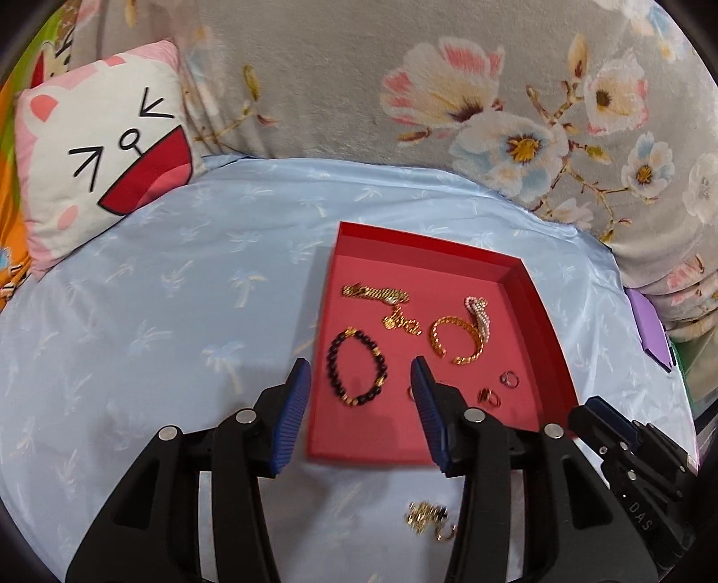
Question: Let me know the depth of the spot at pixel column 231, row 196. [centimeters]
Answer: From the viewpoint of this photo, the spot at pixel column 231, row 196 is 36.1cm away.

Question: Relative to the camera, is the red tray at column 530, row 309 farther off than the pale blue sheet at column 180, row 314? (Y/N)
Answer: Y.

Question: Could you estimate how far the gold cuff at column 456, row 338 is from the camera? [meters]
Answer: The gold cuff at column 456, row 338 lies at roughly 0.279m from the camera.

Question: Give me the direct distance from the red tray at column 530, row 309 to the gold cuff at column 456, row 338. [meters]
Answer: Straight-line distance, the red tray at column 530, row 309 to the gold cuff at column 456, row 338: 0.109m.

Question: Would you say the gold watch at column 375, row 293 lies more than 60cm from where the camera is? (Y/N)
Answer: N.

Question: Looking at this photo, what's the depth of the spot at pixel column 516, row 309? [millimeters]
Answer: Along the camera's viewing axis, the spot at pixel column 516, row 309 is 319mm out.

